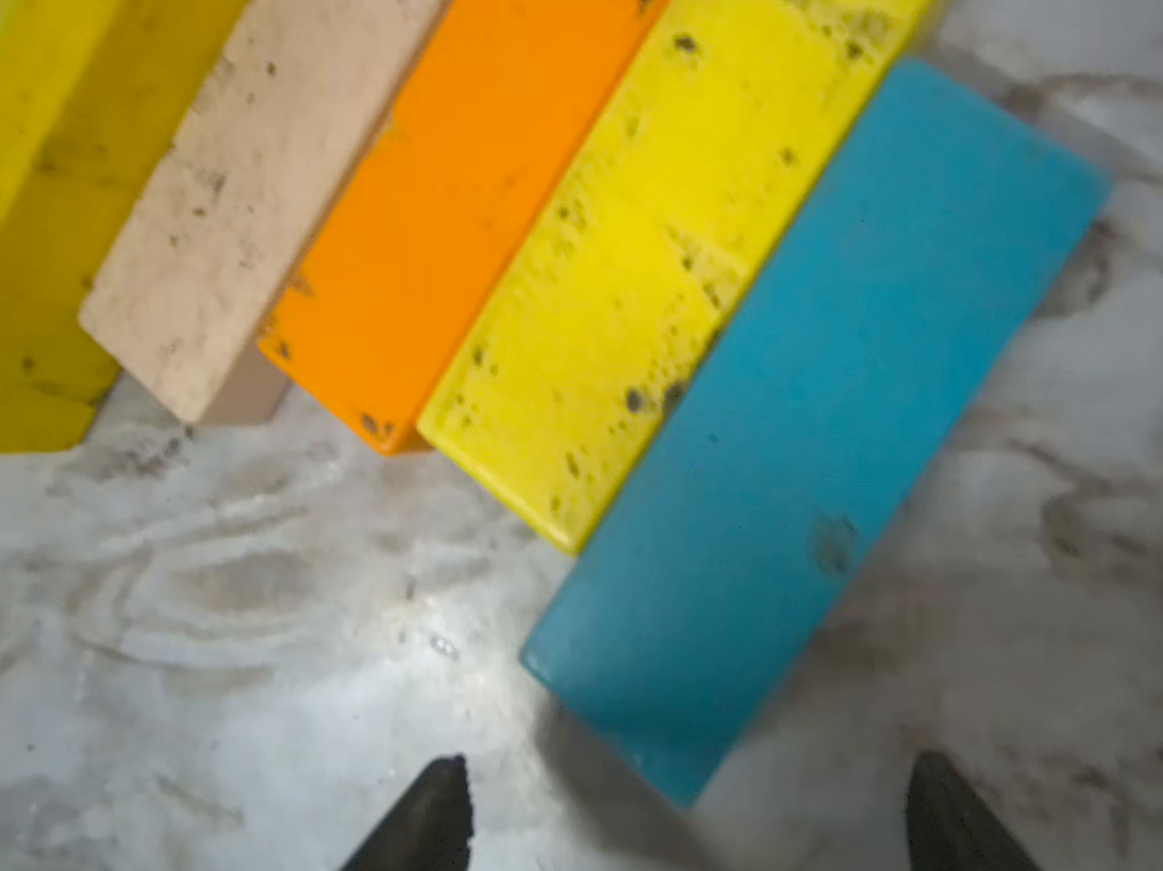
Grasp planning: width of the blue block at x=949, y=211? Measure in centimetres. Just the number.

2.9

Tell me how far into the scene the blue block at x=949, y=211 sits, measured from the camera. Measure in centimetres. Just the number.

8.6

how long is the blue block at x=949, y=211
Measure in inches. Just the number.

3.5

